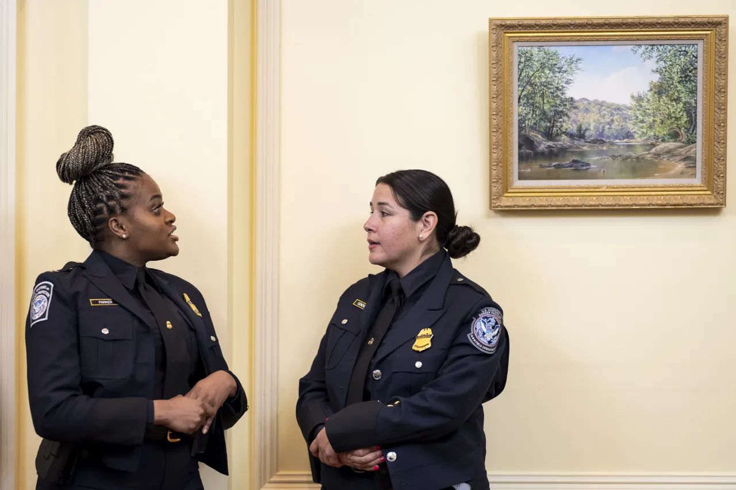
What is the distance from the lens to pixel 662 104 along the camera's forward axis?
2.98 metres

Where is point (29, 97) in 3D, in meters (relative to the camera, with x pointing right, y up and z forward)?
(-1.39, 0.61, 2.70)

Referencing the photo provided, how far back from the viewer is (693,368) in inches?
116

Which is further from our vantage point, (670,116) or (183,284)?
(670,116)

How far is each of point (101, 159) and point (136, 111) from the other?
1.90 ft

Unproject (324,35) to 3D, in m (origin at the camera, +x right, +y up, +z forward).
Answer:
(-0.20, 0.98, 3.06)

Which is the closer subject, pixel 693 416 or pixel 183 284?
pixel 183 284

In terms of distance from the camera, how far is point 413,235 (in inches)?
91.7

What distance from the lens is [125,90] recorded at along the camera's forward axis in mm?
2586

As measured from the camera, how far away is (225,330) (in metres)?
2.62

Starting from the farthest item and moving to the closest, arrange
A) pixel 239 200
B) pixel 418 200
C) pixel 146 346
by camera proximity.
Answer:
pixel 239 200 → pixel 418 200 → pixel 146 346

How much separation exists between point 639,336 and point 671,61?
125cm

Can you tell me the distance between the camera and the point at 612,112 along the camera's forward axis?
3.00 m

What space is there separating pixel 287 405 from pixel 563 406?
4.14 ft

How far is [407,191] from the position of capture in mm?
2332

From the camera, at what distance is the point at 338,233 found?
3.04 metres

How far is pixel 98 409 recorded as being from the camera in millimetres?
1812

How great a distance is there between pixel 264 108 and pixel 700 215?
80.3 inches

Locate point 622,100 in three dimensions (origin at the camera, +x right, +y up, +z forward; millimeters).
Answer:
(1163, 662, 3000)

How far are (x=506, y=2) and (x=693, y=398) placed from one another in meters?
1.99

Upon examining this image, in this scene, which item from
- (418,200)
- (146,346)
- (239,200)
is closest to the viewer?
(146,346)

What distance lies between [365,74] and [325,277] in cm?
96

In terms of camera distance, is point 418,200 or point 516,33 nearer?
point 418,200
